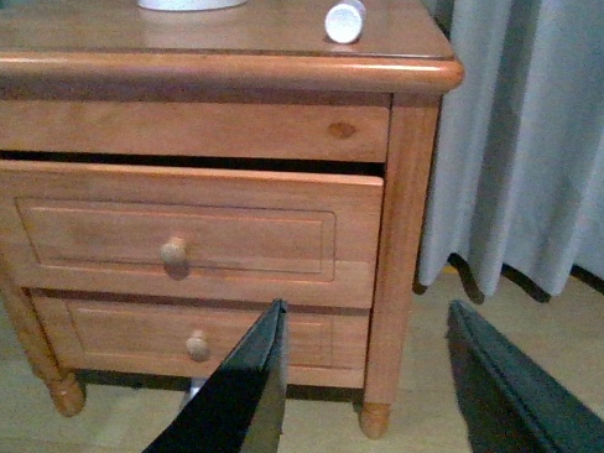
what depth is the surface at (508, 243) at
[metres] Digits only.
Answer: 0.859
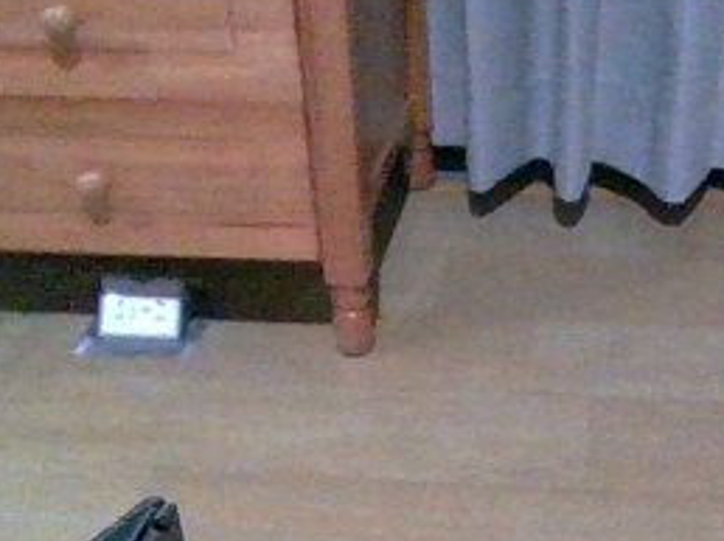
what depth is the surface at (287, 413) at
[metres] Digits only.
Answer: 1.007
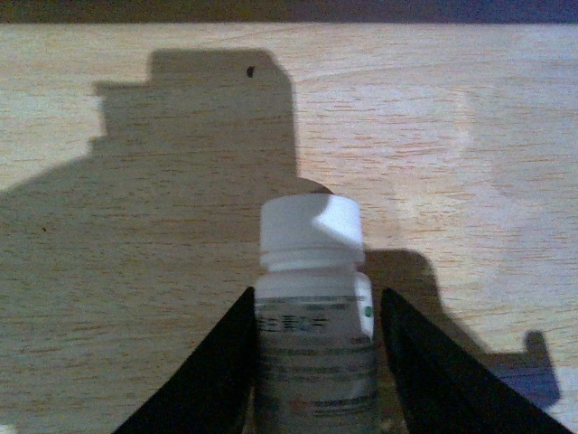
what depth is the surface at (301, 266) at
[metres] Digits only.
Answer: 0.083
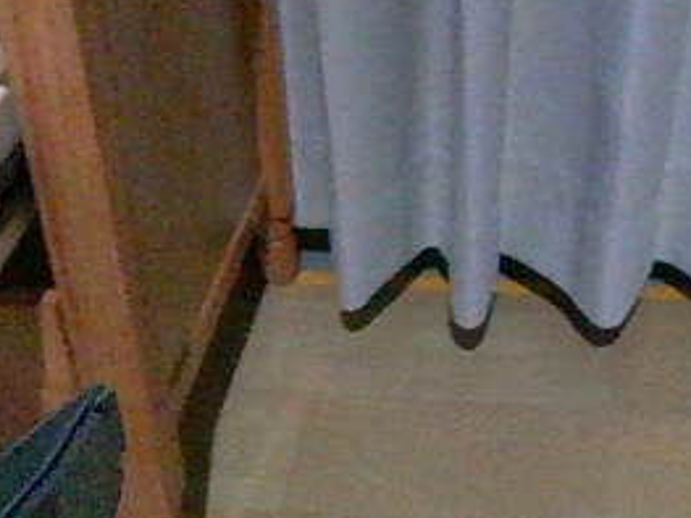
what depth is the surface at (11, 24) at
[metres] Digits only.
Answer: 0.462
